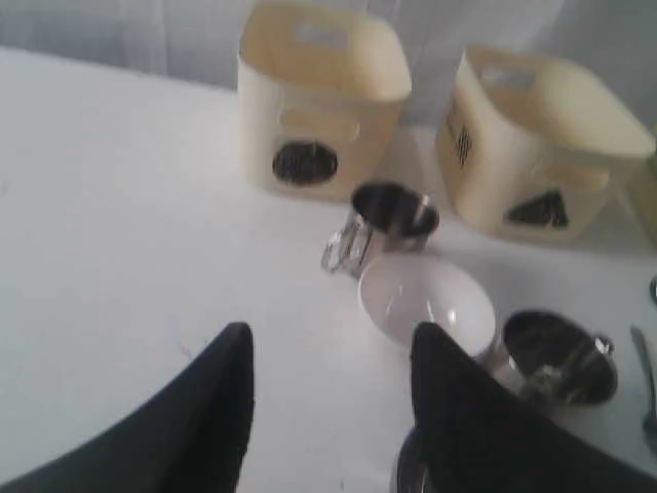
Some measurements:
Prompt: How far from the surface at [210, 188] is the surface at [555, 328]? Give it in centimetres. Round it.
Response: That's roughly 36 centimetres.

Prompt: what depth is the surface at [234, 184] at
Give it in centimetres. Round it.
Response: It's roughly 56 centimetres from the lens.

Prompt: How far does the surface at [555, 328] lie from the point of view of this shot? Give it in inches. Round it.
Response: Its depth is about 15 inches.

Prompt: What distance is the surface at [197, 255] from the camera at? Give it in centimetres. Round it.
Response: About 47 centimetres.

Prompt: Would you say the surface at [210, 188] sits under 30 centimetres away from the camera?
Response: Nope

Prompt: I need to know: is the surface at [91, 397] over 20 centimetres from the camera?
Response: Yep

